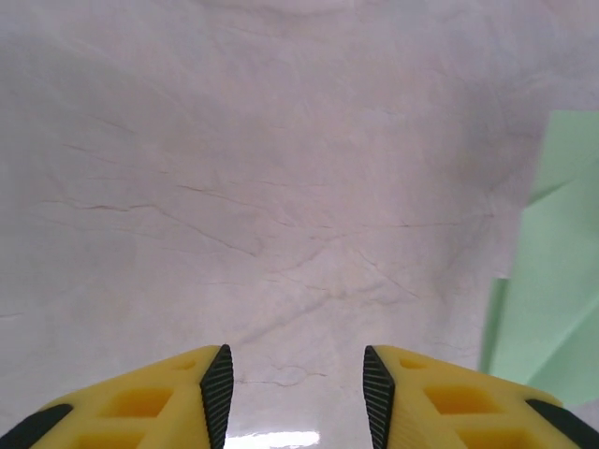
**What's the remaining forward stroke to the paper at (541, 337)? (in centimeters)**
8.9

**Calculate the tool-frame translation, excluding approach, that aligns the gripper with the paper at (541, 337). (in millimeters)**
right 140; down 75

